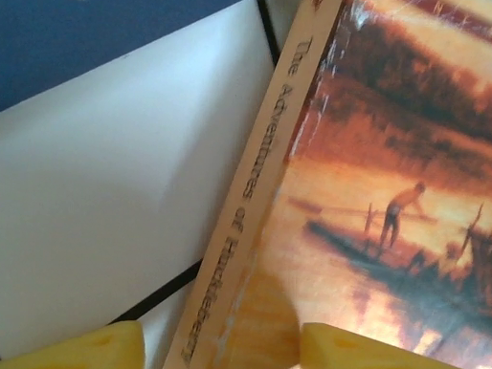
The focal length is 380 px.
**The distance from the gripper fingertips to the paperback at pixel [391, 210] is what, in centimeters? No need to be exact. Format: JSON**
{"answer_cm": 5}

